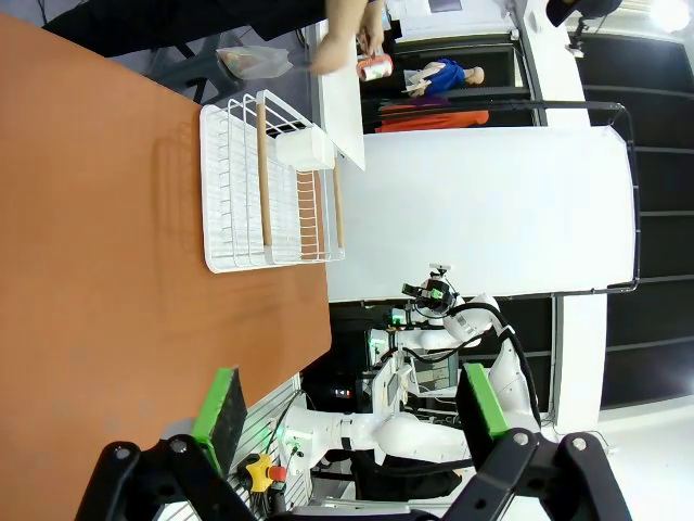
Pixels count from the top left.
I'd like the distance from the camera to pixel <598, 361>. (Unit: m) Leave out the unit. 3.041
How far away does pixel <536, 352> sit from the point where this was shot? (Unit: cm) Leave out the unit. 346.8
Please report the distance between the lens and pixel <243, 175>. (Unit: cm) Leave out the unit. 78.2
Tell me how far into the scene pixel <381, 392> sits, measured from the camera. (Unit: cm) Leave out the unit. 236.8
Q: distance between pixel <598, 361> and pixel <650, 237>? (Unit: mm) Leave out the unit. 1290
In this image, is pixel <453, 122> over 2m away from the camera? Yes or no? yes
